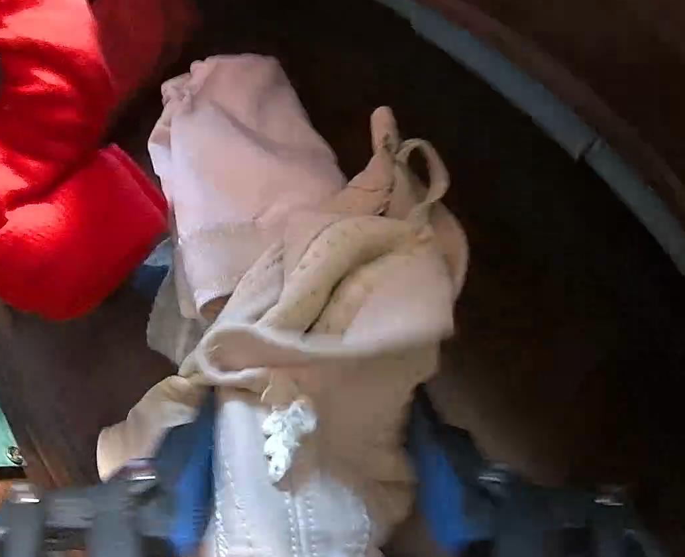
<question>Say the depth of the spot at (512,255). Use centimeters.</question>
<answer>18.4 cm.</answer>
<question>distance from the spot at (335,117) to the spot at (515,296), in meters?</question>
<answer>0.131 m.</answer>
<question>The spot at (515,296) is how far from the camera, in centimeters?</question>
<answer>17.8 cm.</answer>
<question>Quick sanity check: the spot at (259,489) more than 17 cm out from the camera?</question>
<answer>Nope.</answer>
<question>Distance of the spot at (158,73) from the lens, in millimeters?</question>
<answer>223 mm.</answer>
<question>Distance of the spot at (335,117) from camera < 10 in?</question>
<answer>Yep.</answer>
